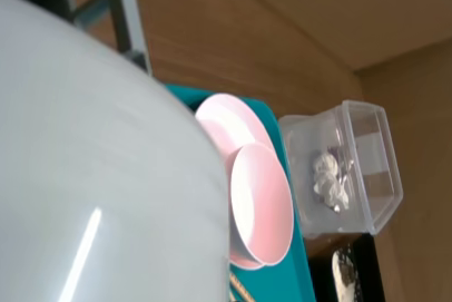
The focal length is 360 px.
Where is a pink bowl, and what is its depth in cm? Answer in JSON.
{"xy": [259, 193], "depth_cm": 40.1}
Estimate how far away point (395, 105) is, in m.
1.07
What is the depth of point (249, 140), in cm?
42.0
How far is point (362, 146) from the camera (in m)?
0.74
